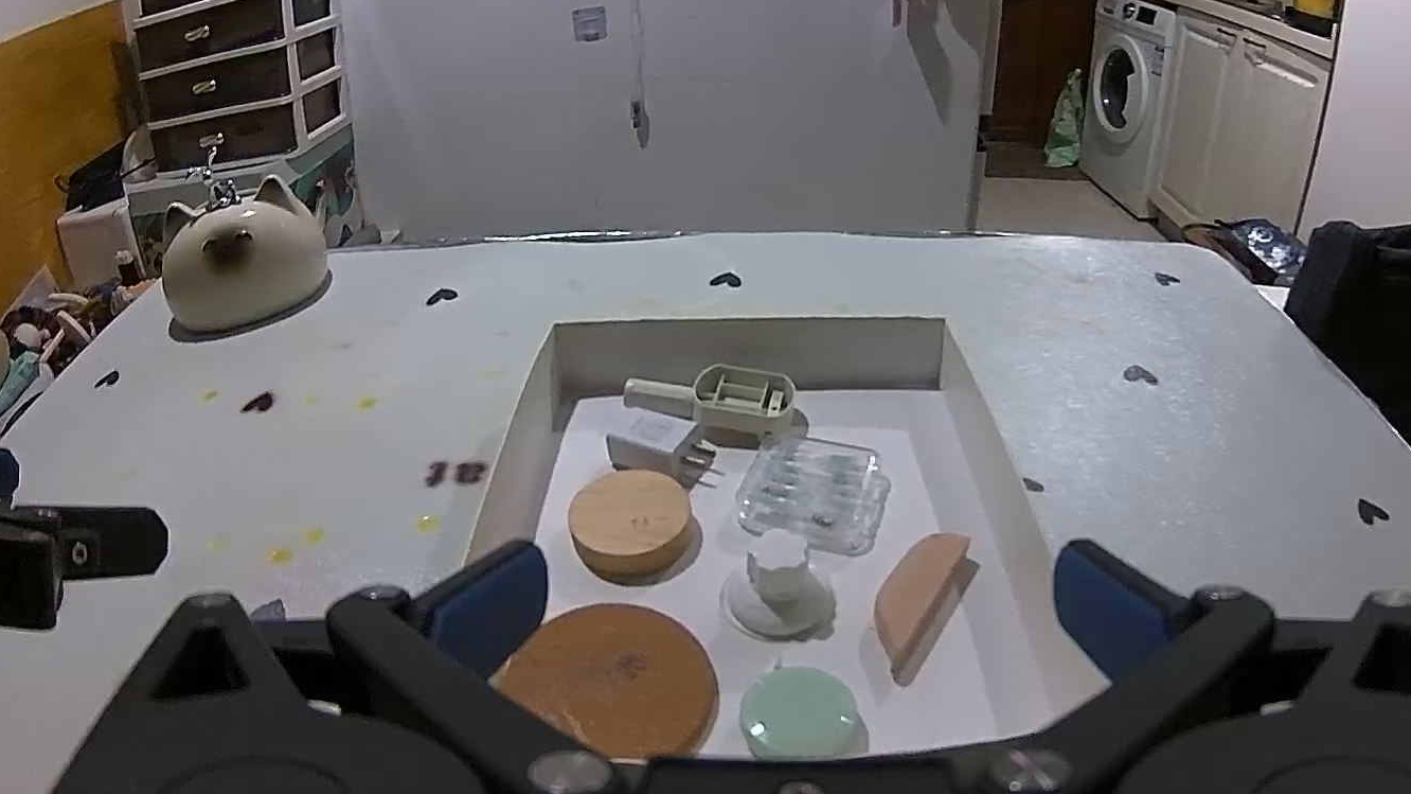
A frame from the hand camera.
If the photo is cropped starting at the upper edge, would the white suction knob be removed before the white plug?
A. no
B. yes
A
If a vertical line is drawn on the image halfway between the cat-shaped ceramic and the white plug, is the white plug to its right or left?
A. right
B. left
A
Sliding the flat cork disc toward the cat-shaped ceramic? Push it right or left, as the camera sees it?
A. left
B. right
A
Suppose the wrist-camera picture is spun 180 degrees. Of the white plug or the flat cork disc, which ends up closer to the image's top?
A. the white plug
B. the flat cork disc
B
